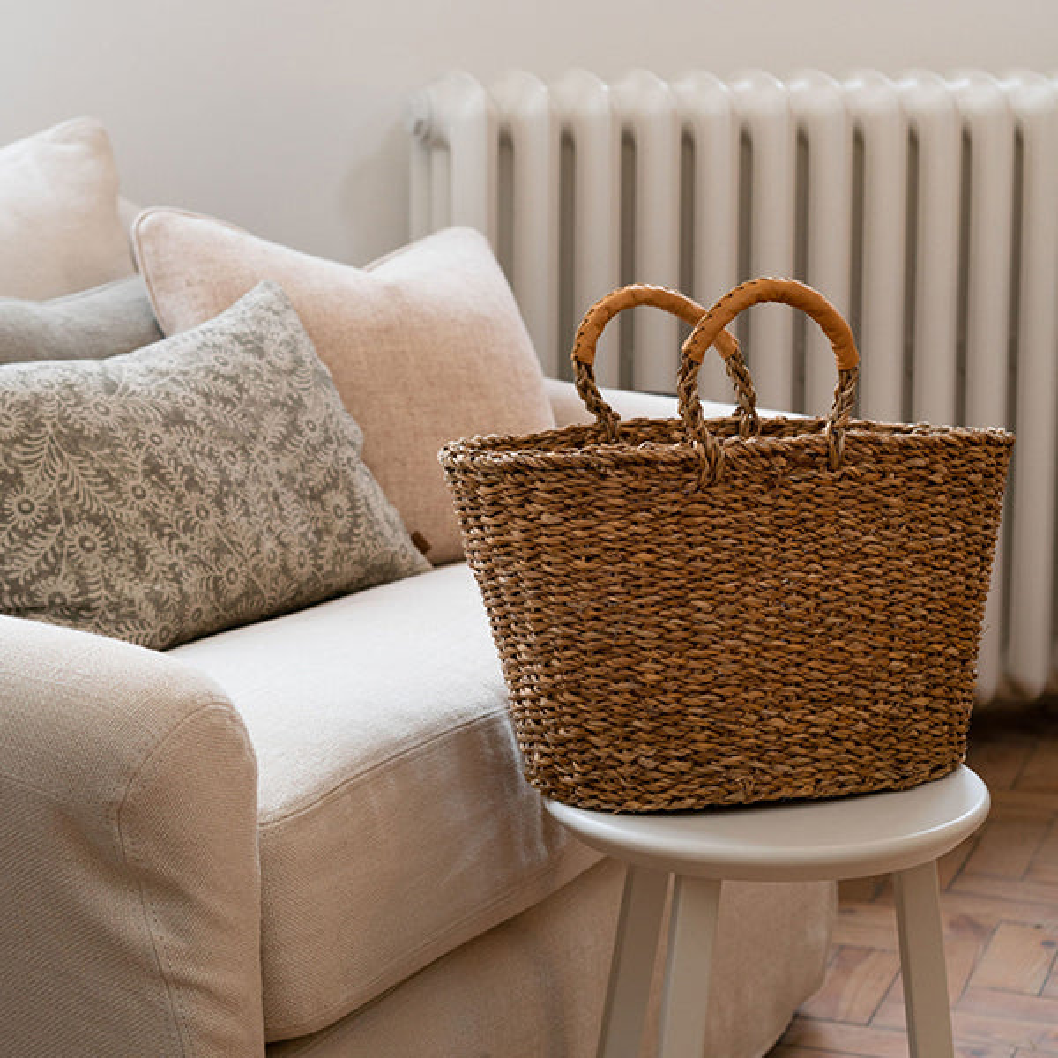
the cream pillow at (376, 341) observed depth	7.9 ft.
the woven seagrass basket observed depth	5.2 ft.
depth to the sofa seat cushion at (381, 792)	5.6 ft.
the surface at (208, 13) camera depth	10.0 ft.
